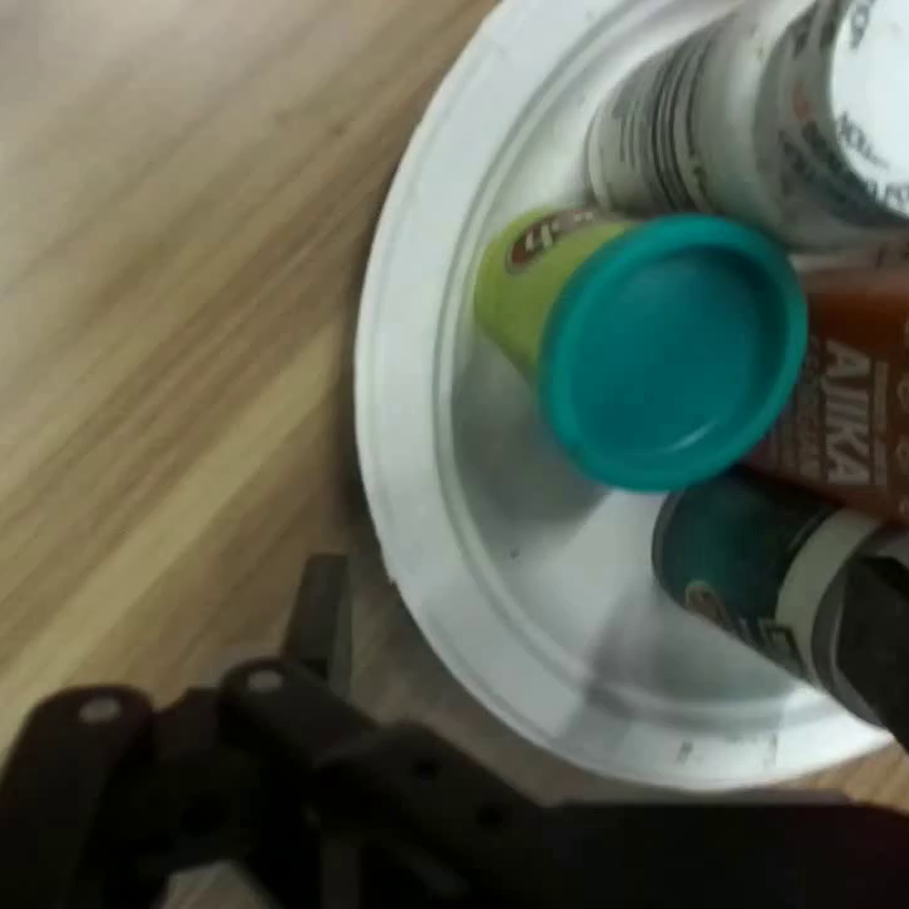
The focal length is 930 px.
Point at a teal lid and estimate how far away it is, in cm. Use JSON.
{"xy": [676, 354], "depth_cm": 16.4}
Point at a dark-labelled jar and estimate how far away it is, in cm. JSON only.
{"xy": [750, 563], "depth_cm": 20.5}
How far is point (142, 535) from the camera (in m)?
0.197
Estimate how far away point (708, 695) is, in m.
0.242
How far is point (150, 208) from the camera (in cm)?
18.3
